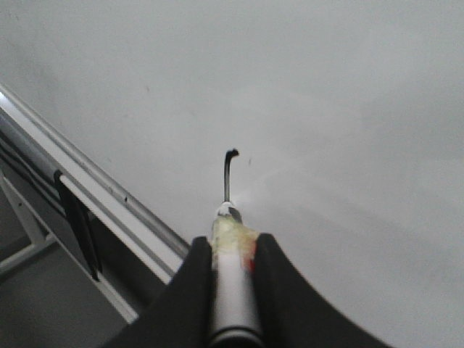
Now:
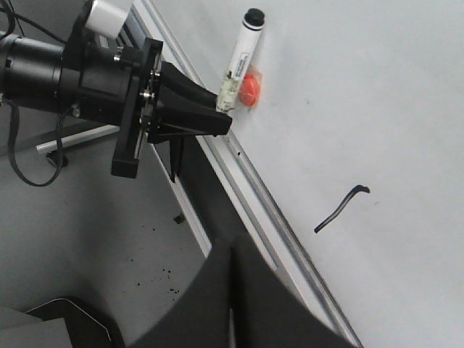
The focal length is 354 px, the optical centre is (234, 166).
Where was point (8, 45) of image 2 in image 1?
moved
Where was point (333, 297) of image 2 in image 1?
hidden
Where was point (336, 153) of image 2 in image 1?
[194, 128]
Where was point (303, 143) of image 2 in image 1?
[166, 141]
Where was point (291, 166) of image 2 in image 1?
[169, 178]
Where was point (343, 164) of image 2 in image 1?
[205, 138]
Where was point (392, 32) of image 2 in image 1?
out of view
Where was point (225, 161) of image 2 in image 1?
[120, 218]
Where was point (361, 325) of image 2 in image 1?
hidden
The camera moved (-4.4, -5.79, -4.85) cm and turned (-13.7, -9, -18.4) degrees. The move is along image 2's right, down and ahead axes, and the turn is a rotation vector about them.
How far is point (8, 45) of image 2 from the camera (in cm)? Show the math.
In image 1: it moved, so can't triangulate
Depth by eye ~ 25.8 cm
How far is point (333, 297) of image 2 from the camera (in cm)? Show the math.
In image 1: hidden, so can't triangulate
Depth by eye ~ 30.5 cm
